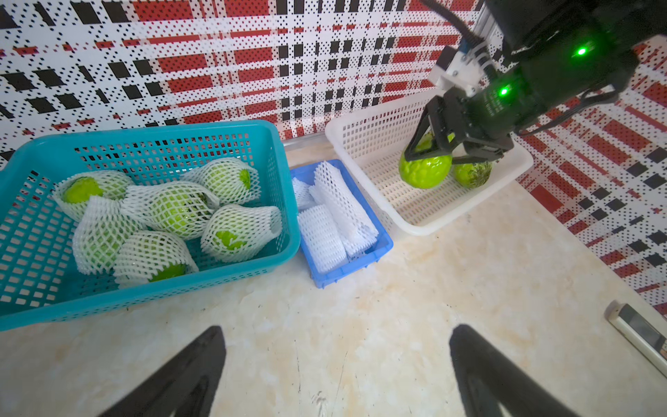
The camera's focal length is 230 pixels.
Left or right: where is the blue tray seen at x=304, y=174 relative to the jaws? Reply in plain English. The side of the gripper that the blue tray seen at x=304, y=174 is on is the left.
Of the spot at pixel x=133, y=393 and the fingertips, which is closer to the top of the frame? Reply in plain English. The fingertips are closer to the top edge than the spot at pixel x=133, y=393.
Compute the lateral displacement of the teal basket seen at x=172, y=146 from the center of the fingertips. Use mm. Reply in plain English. The arm's lateral step to align the jaws with the teal basket seen at x=172, y=146 is 275 millimetres to the left.
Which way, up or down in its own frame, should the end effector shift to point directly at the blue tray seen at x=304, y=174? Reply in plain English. In the gripper's frame, the vertical direction toward the blue tray seen at x=304, y=174 is down.
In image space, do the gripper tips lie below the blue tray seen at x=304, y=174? Yes.
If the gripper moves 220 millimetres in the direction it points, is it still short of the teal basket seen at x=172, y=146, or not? Yes.
